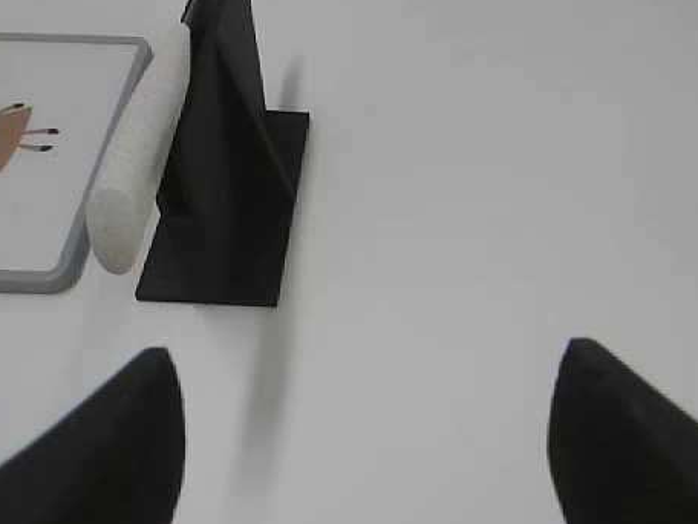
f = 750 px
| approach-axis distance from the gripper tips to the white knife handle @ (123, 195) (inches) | 6.1 |
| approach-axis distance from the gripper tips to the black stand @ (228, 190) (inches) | 11.4 |
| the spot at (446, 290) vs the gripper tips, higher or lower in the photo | higher |
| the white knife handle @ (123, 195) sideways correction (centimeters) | left: 8.6 |
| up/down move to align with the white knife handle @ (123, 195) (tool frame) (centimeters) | down: 2.1 |
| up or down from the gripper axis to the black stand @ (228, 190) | down |
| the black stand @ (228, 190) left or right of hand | left |
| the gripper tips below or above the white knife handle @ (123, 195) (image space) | below |
